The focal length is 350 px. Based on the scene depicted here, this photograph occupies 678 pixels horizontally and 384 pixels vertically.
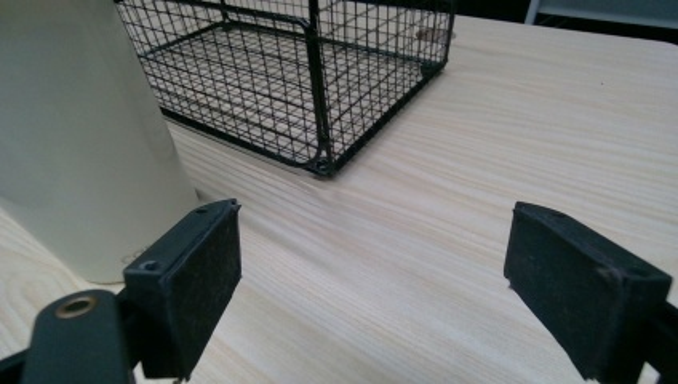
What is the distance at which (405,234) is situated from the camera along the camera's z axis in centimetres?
19.9

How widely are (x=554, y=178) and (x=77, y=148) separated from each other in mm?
259

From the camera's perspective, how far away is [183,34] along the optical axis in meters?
0.478

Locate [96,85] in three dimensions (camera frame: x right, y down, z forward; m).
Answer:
(-0.094, -0.041, 0.135)

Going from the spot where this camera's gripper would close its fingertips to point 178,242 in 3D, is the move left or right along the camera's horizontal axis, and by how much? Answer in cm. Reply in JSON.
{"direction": "left", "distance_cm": 4.2}

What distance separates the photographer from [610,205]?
20.5cm

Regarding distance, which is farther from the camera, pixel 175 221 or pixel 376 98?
pixel 376 98

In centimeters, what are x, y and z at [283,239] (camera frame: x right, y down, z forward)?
(-3.2, 2.8, 20.2)

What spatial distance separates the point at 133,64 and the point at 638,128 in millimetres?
332

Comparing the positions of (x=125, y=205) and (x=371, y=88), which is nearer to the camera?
(x=125, y=205)

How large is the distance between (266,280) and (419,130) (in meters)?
0.166

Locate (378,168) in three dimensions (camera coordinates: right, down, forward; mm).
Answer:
(28, -16, 242)

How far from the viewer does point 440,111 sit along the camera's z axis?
0.292 metres

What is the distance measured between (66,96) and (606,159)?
303mm

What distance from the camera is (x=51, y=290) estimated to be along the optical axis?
184 millimetres

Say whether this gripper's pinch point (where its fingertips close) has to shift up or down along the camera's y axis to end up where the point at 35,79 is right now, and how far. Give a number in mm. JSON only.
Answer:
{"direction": "up", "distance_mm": 45}

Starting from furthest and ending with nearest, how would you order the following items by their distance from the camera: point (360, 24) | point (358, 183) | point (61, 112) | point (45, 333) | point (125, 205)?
1. point (360, 24)
2. point (358, 183)
3. point (125, 205)
4. point (61, 112)
5. point (45, 333)

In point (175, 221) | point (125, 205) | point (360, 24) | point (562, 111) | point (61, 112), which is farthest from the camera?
point (360, 24)

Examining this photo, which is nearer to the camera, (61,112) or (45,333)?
(45,333)

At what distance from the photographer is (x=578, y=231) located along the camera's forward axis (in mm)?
77

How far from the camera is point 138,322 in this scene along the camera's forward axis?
62mm

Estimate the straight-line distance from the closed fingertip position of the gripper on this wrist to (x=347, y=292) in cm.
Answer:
7.7

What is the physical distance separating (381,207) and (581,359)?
149 mm

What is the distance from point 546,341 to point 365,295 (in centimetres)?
8.2

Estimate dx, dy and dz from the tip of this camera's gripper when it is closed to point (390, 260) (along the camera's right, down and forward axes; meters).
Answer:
(0.019, 0.030, 0.075)

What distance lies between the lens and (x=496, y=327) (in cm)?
15.7

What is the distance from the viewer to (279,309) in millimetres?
170
